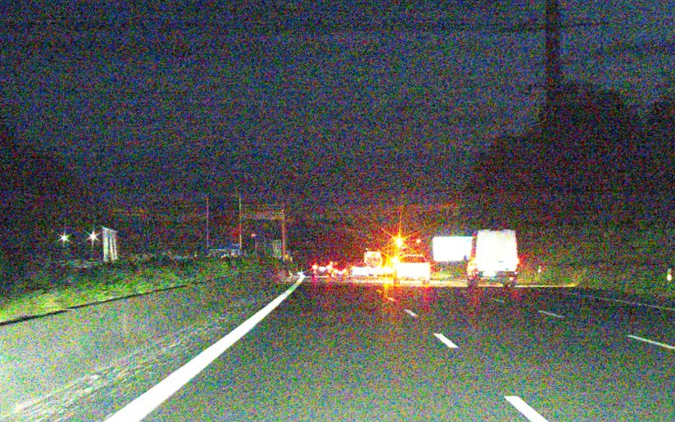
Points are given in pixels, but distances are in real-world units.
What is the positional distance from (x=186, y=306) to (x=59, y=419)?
67.5 ft

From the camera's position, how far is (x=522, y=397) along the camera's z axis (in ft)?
74.2

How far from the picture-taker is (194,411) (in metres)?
20.7

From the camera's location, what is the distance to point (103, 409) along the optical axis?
20607 millimetres

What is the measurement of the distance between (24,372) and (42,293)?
3357mm

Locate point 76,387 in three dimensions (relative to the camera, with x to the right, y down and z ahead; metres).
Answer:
(-2.75, 1.85, 23.43)

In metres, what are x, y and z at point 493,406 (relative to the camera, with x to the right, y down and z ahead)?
(1.49, 1.85, 21.09)

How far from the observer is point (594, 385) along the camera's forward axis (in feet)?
80.9

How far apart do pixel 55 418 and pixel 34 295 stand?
223 inches

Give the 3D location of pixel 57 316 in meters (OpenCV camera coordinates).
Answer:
(-2.96, 1.11, 23.51)

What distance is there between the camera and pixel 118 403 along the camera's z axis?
70.9 feet

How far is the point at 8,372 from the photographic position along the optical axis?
20085mm

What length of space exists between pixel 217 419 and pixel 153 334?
1374 centimetres

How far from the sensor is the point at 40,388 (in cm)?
2127

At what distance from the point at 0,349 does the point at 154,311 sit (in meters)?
14.3

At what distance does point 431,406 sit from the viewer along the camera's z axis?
69.0 feet

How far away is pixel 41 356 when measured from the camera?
72.3ft
